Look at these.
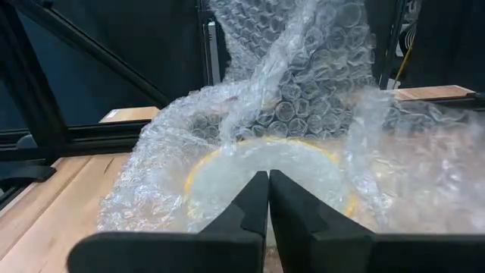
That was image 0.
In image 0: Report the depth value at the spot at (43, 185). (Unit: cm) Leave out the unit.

29.9

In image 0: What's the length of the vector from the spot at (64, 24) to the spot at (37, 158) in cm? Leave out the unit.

19.1

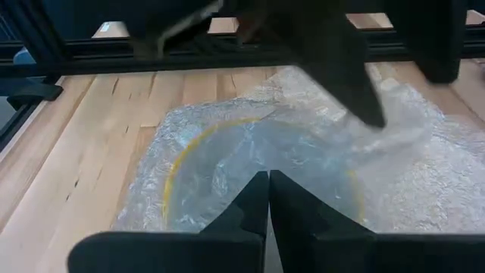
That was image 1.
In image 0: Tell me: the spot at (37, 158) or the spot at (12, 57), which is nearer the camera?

spot at (12, 57)

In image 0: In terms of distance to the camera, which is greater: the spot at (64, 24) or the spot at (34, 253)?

spot at (64, 24)

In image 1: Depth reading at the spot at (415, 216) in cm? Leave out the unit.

20.3

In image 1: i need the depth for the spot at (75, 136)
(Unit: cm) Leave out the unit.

26.9

